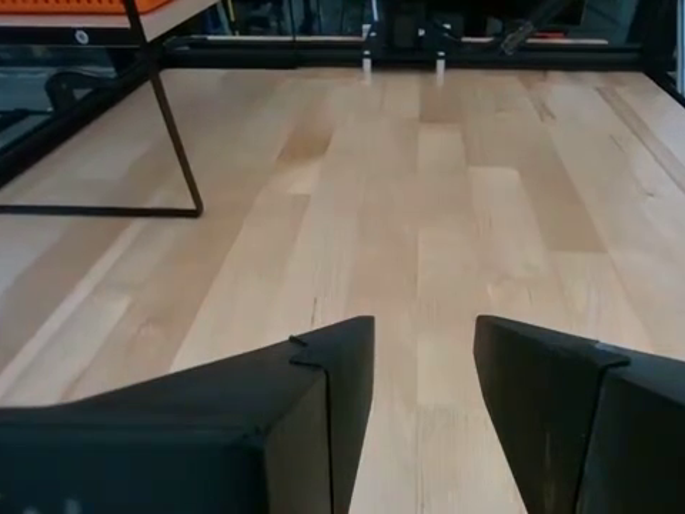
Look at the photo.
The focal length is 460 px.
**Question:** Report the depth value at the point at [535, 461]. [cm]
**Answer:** 7.6 centimeters

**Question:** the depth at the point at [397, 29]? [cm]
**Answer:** 65.5 centimeters

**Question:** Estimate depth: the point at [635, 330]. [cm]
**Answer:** 27.5 centimeters

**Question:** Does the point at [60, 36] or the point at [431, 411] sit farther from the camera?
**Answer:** The point at [60, 36]

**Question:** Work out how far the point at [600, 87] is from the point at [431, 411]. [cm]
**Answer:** 55.4 centimeters

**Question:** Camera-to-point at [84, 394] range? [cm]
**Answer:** 27.0 centimeters

